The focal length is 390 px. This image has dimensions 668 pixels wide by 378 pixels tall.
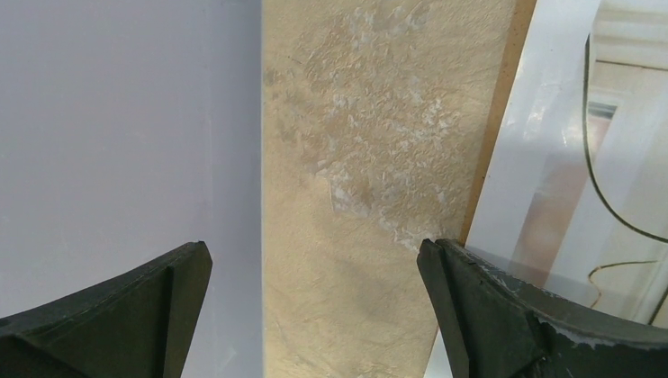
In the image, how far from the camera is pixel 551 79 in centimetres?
11.7

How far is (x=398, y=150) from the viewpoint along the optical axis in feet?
0.516

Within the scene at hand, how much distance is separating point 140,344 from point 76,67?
0.475 feet

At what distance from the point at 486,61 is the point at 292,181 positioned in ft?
0.360

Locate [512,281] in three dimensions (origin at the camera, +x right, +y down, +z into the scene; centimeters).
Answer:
(4.6, 2.4, 9.9)

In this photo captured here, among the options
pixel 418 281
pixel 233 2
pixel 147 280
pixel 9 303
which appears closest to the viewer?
pixel 147 280

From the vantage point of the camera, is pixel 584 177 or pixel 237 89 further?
pixel 237 89

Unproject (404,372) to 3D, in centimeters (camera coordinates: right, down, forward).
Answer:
(3.2, 8.2, 17.4)

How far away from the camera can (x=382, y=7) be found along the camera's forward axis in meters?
0.151

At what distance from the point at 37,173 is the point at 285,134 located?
116 mm

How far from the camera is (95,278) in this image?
20.9 cm

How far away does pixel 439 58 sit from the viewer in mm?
140

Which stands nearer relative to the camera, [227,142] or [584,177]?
[584,177]

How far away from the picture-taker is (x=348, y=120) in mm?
171

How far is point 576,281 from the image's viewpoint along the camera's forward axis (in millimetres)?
121

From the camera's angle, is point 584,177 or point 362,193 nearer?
point 584,177

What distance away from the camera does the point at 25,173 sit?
0.175 metres

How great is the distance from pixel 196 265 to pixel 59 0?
0.135 m

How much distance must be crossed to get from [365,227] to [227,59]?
130 millimetres

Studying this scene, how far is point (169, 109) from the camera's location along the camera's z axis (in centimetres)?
21.8

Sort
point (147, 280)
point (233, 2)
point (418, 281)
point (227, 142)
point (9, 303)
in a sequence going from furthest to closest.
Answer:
point (227, 142)
point (233, 2)
point (9, 303)
point (418, 281)
point (147, 280)

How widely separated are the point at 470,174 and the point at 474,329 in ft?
0.183

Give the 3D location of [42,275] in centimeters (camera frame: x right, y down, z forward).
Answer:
(-14.2, 4.2, 19.0)
